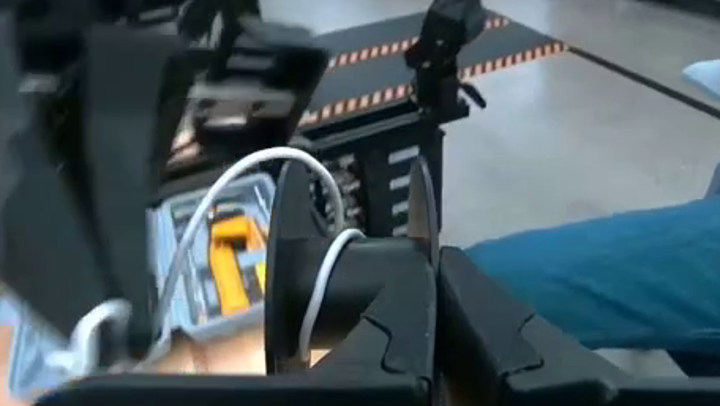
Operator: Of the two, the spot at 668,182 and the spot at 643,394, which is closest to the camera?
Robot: spot at 643,394
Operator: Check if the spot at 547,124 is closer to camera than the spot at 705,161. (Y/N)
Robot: N
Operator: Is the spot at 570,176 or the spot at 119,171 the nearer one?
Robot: spot at 119,171
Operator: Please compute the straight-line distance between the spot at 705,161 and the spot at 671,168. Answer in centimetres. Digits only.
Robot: 13
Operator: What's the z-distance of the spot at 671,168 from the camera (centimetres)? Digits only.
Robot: 177
